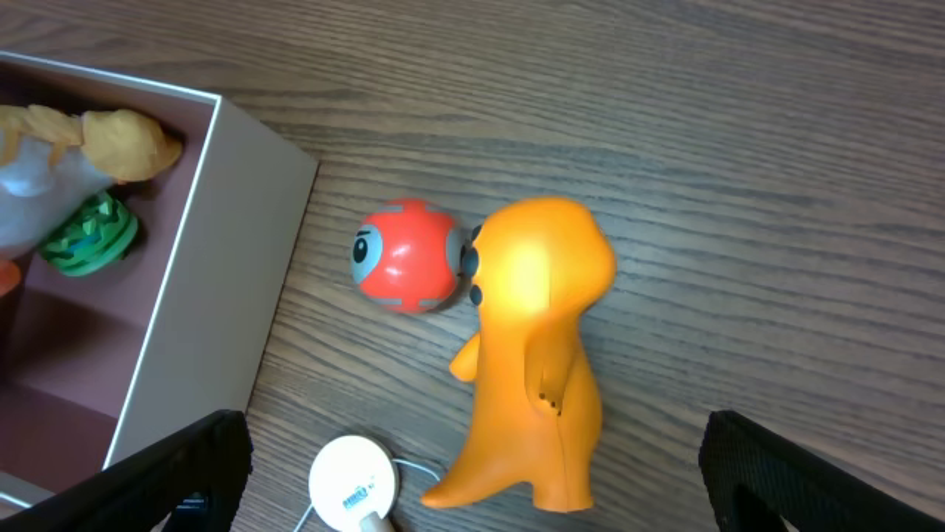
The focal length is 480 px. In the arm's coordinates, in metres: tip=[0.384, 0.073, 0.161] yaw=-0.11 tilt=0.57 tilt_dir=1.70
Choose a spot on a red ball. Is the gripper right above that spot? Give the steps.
Red ball: at (408, 241)
Going straight down, the gripper lands at: (507, 378)
Gap right in the image ≈ -0.048 m
Gap up in the image ≈ 0.060 m
Image right, in the arm's axes = (cos(yaw), sin(yaw)) = (cos(-0.11), sin(-0.11)) = (0.994, -0.110)
Image up, in the arm's axes = (-sin(yaw), cos(yaw)) = (0.110, 0.994)
Move = gap right * image right + gap up * image up = -0.048 * (0.994, -0.110) + 0.060 * (0.110, 0.994) = (-0.041, 0.065) m
New position = tip + move = (0.384, 0.073) + (-0.041, 0.065) = (0.343, 0.138) m
Length of the move = sqrt((-0.041)^2 + 0.065^2) = 0.077 m
Lined up (within 0.02 m)? 0.077 >= 0.02, so no
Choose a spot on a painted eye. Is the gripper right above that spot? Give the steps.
Painted eye: at (369, 243)
Going straight down, the gripper lands at: (507, 378)
Gap right in the image ≈ -0.066 m
Gap up in the image ≈ 0.060 m
Image right, in the arm's axes = (cos(yaw), sin(yaw)) = (cos(-0.11), sin(-0.11)) = (0.994, -0.110)
Image up, in the arm's axes = (-sin(yaw), cos(yaw)) = (0.110, 0.994)
Move = gap right * image right + gap up * image up = -0.066 * (0.994, -0.110) + 0.060 * (0.110, 0.994) = (-0.059, 0.067) m
New position = tip + move = (0.384, 0.073) + (-0.059, 0.067) = (0.325, 0.140) m
Length of the move = sqrt((-0.059)^2 + 0.067^2) = 0.089 m
Lined up (within 0.02 m)? 0.089 >= 0.02, so no
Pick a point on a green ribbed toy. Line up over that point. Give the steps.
Green ribbed toy: at (90, 241)
Going straight down, the gripper lands at: (507, 378)
Gap right in the image ≈ -0.244 m
Gap up in the image ≈ 0.067 m
Image right, in the arm's axes = (cos(yaw), sin(yaw)) = (cos(-0.11), sin(-0.11)) = (0.994, -0.110)
Image up, in the arm's axes = (-sin(yaw), cos(yaw)) = (0.110, 0.994)
Move = gap right * image right + gap up * image up = -0.244 * (0.994, -0.110) + 0.067 * (0.110, 0.994) = (-0.235, 0.093) m
New position = tip + move = (0.384, 0.073) + (-0.235, 0.093) = (0.149, 0.166) m
Length of the move = sqrt((-0.235)^2 + 0.093^2) = 0.253 m
Lined up already (within 0.02 m)? 0.253 >= 0.02, so no
